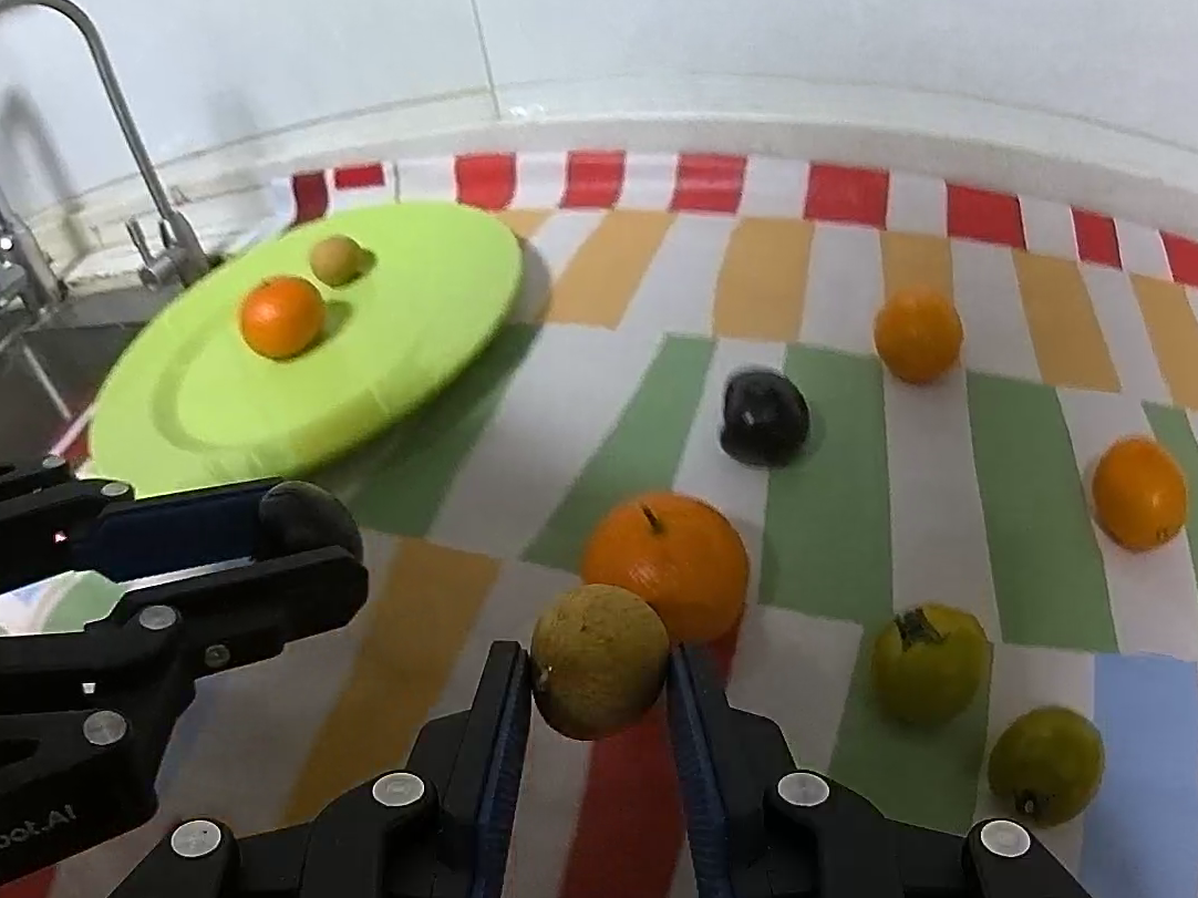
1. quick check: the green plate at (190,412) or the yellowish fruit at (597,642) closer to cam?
The yellowish fruit, it seems.
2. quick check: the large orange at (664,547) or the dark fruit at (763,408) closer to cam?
The large orange, it seems.
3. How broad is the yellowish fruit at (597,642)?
Around 2 cm, I'd say.
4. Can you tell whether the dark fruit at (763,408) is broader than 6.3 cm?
no
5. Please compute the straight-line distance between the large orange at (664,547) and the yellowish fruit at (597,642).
About 4 cm.
